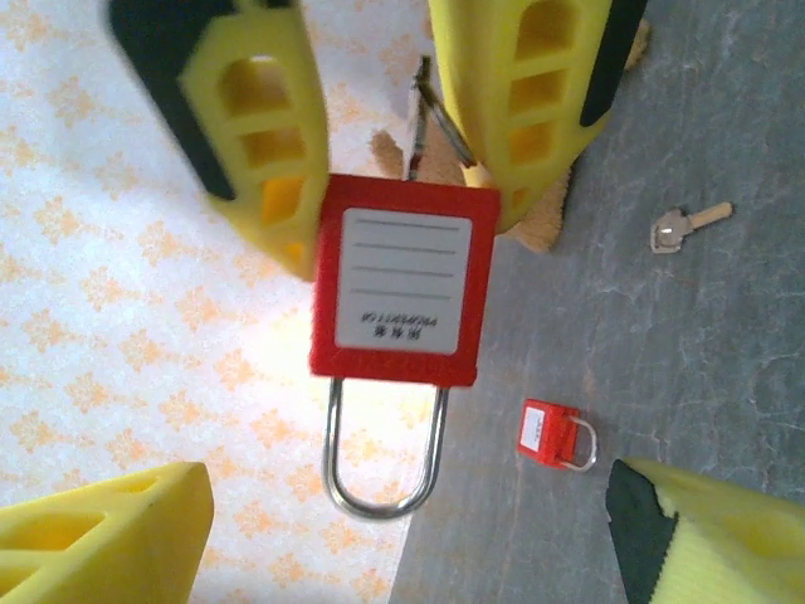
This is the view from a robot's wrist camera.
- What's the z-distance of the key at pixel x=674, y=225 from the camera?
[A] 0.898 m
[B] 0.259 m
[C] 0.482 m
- [B]
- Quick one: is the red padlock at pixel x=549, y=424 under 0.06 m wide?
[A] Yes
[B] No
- [A]
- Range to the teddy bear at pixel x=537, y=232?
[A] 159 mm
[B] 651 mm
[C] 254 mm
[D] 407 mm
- [D]
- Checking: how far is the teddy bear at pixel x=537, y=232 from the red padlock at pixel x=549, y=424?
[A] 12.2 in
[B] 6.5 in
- [B]
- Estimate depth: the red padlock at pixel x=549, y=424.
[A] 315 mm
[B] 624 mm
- [A]
